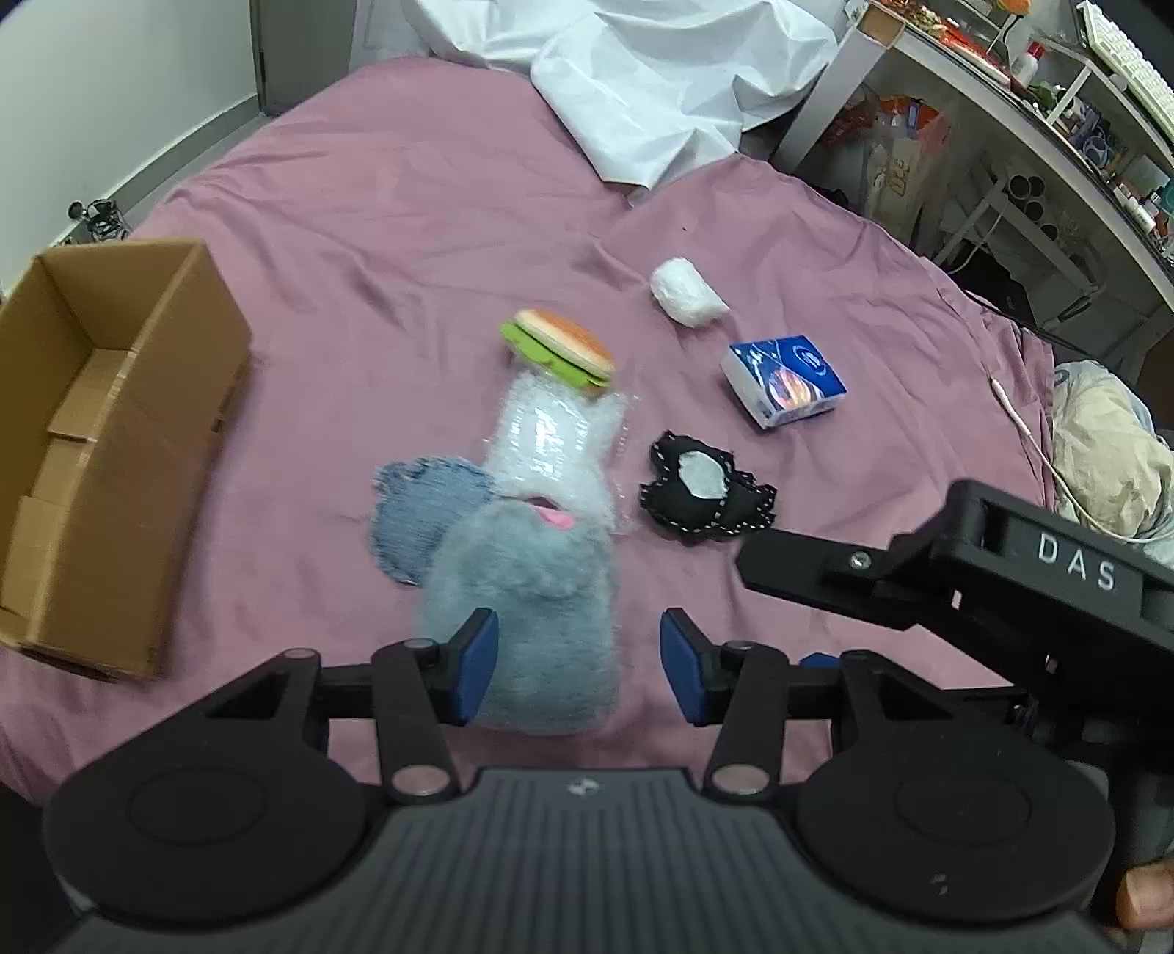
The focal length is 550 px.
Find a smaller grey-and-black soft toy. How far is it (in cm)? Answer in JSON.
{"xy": [698, 494], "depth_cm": 25.8}
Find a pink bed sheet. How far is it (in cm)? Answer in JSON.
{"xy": [385, 223], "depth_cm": 33.8}
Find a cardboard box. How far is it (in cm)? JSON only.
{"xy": [124, 343], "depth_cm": 24.9}
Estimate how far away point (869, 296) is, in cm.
39.9
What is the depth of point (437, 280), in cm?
32.0
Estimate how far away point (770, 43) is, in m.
0.453
